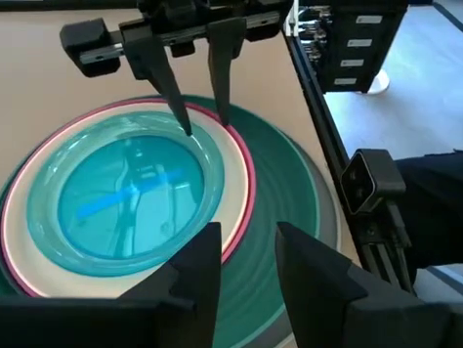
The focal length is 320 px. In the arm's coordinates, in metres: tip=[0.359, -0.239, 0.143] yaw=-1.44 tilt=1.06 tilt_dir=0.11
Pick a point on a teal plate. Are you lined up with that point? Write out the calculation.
Teal plate: at (252, 327)
Where the gripper would land, going straight down: (227, 334)
Gap right in the picture: about 0.017 m
Gap up in the picture: about 0.004 m
Picture right, in the arm's axes = (cos(yaw), sin(yaw)) = (cos(-1.44), sin(-1.44)) = (0.130, -0.991)
Picture up, in the arm's axes = (-sin(yaw), cos(yaw)) = (0.991, 0.130)
Move = gap right * picture right + gap up * picture up = 0.017 * (0.130, -0.991) + 0.004 * (0.991, 0.130) = (0.006, -0.016) m
New position = tip + move = (0.359, -0.239) + (0.006, -0.016) = (0.365, -0.255) m
Distance to move = sqrt(0.006^2 + (-0.016)^2) = 0.017 m
Lined up (within 0.02 m)? 0.017 < 0.02, so yes
